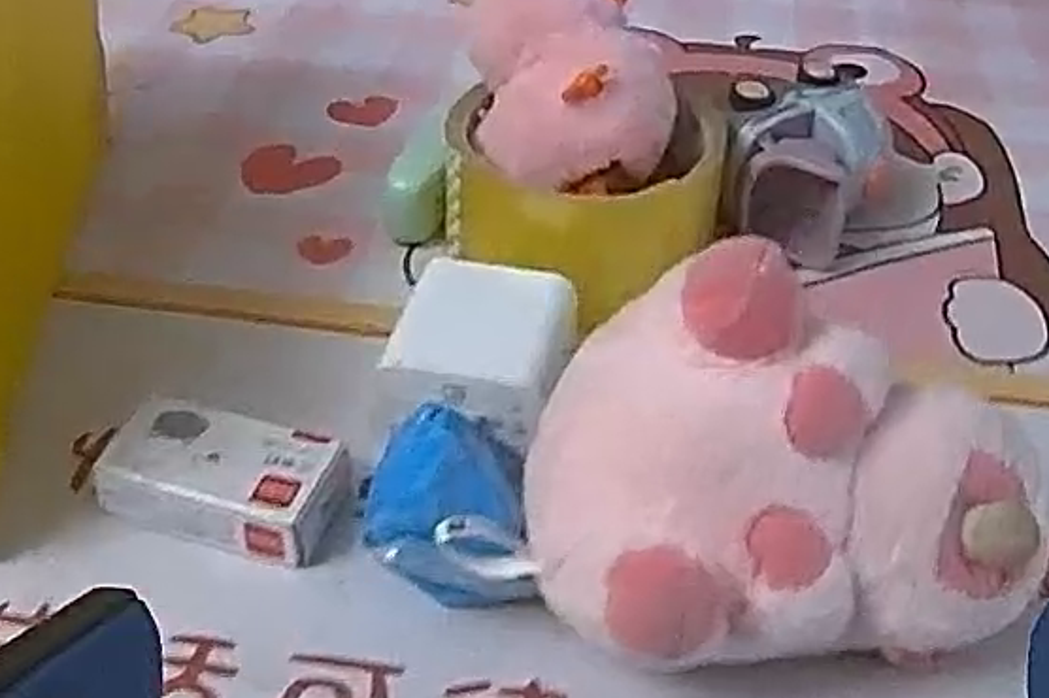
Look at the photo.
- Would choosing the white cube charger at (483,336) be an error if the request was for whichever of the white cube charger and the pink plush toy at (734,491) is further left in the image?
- No
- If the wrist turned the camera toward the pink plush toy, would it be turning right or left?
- Right
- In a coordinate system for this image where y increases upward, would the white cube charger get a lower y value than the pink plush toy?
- No
